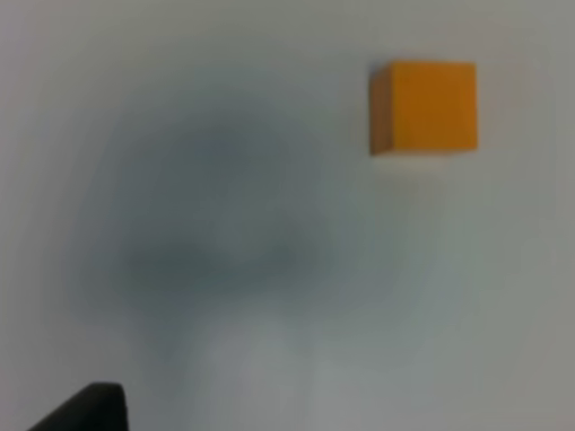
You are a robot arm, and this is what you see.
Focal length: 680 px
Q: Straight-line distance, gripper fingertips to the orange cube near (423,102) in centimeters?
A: 20.9
